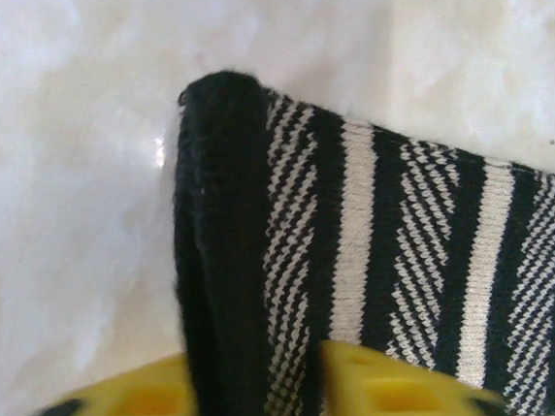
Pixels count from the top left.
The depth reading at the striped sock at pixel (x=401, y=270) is 11cm.
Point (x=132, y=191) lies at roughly 9cm from the camera.
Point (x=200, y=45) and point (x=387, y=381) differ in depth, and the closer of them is point (x=387, y=381).
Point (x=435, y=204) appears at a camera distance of 11cm.
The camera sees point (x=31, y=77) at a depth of 8cm.
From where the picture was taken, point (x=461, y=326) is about 11cm away.
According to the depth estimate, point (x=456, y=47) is 13cm from the camera.
